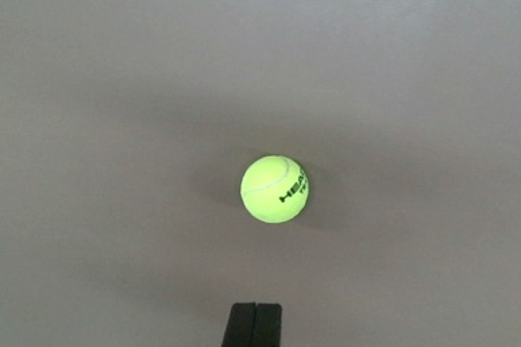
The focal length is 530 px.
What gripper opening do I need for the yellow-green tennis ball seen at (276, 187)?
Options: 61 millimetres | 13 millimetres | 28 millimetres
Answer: 61 millimetres
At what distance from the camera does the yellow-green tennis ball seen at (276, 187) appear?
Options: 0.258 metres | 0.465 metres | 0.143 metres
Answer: 0.465 metres
